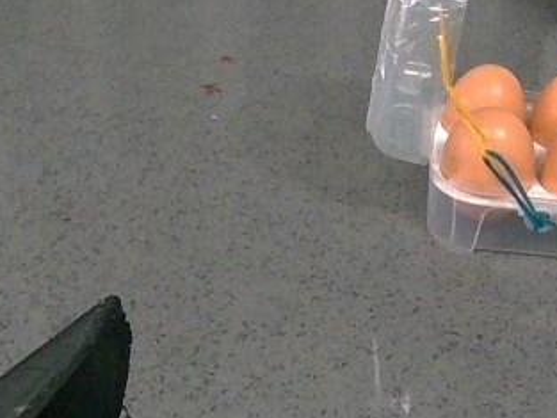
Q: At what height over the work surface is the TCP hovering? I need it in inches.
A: 5.3 inches
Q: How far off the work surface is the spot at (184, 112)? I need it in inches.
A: 0.0 inches
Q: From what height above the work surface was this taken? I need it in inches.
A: 8.2 inches
